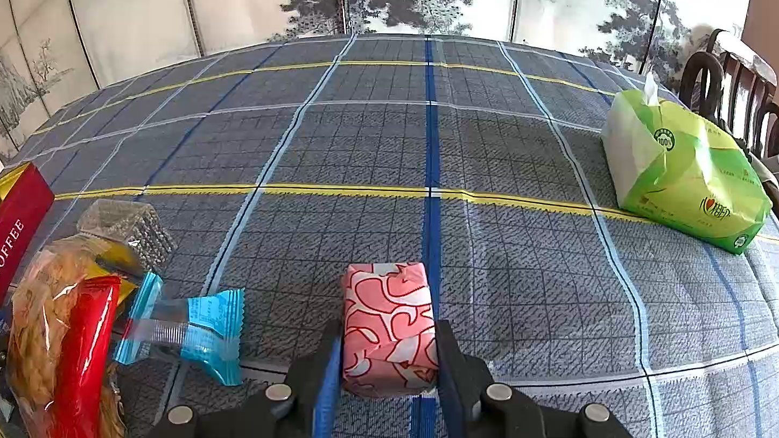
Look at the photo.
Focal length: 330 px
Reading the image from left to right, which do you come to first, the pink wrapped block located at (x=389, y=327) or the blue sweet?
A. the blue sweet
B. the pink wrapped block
A
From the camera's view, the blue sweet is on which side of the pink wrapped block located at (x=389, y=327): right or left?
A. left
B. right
A
